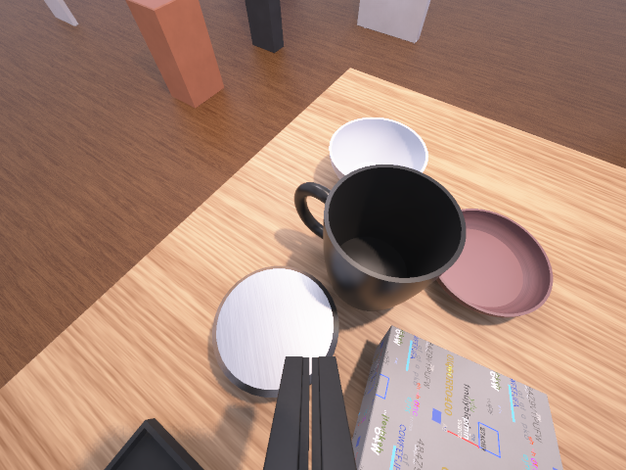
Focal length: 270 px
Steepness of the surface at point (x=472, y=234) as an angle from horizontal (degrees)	1
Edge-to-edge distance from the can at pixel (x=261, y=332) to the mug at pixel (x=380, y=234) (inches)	0.3
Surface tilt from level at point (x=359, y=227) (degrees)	82
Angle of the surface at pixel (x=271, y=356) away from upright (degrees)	90
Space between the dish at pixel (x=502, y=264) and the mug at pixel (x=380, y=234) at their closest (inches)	0.3
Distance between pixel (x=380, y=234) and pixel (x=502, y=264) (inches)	4.2
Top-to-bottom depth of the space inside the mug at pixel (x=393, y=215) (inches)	3.3
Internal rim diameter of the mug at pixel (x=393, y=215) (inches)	3.0
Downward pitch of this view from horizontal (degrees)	60
